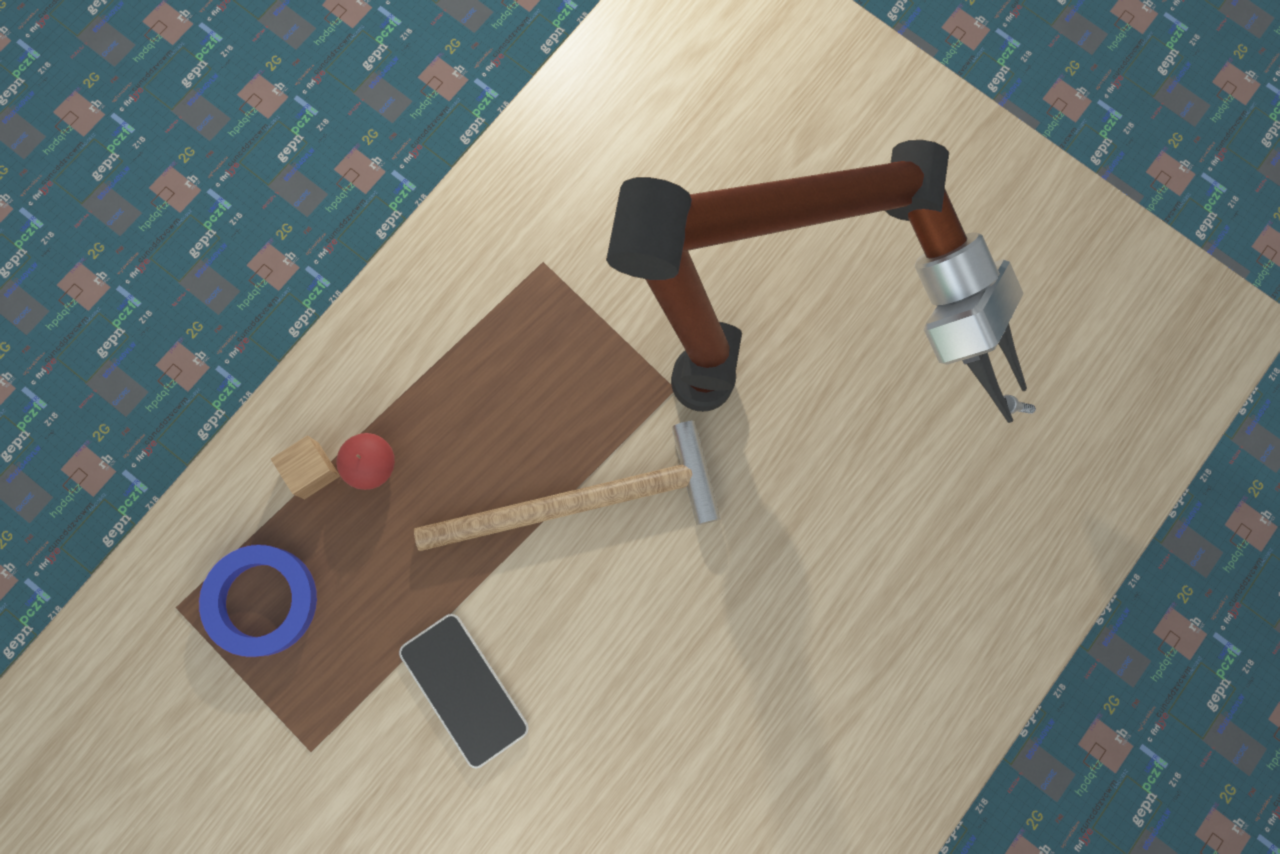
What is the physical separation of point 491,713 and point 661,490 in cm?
29.2

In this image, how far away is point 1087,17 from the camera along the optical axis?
2.03m

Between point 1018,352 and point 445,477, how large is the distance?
2.154ft

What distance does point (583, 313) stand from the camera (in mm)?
1199

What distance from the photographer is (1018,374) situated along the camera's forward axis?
3.516 ft

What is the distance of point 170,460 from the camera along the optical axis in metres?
1.82

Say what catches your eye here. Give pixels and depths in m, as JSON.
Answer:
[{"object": "bolt", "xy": [1018, 406], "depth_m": 1.029}]

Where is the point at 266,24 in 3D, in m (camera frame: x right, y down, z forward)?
(-0.691, -0.745, 1.975)

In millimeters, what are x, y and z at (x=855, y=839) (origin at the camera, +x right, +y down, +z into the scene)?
(223, 426, 1103)

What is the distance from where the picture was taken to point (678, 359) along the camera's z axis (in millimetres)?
1159

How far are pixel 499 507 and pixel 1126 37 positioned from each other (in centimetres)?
160.9

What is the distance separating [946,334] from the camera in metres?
0.98

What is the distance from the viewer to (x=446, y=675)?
43.79 inches

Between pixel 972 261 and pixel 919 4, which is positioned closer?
pixel 972 261

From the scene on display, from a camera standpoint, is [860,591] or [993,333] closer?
[993,333]

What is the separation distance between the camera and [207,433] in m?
1.83

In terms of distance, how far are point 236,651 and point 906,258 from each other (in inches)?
33.28
